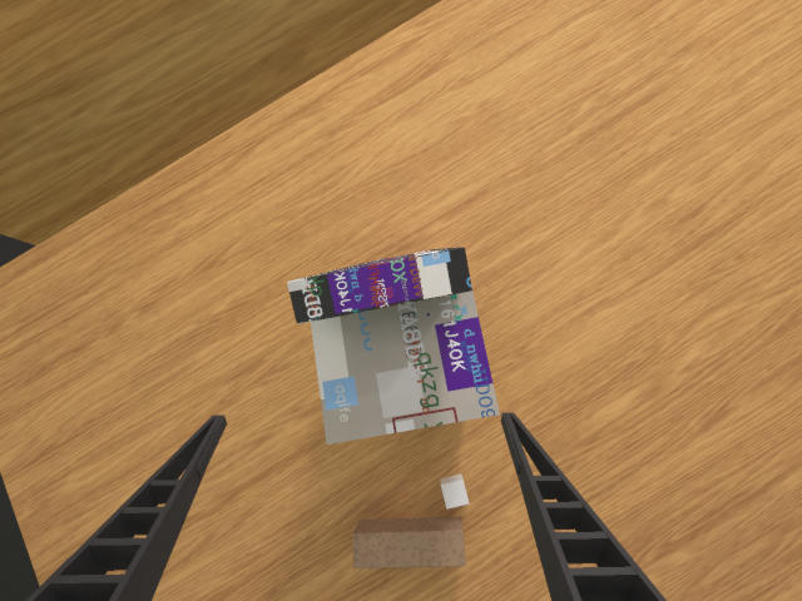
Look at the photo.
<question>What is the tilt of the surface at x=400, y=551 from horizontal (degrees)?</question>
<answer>0 degrees.</answer>
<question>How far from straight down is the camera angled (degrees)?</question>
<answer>12 degrees.</answer>
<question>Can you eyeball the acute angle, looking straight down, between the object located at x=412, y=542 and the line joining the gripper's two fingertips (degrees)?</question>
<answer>3 degrees.</answer>
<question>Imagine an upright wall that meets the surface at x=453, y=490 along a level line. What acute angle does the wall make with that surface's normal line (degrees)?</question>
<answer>1 degree.</answer>
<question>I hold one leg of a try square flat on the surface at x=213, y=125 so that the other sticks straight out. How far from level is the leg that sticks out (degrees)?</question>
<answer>0 degrees.</answer>
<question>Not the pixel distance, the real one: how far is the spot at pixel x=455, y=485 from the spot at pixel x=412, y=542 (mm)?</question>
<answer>63 mm.</answer>
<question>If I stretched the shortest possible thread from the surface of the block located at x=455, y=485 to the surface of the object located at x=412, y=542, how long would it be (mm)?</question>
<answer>14 mm.</answer>
